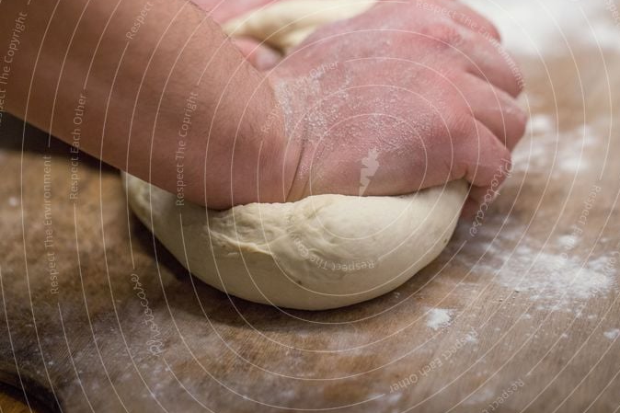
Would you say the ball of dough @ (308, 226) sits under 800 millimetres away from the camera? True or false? True.
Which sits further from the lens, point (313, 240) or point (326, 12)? Point (326, 12).
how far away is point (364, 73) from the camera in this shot 545 millimetres.
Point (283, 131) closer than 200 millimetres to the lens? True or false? False.
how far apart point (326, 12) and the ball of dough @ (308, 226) 162 millimetres.
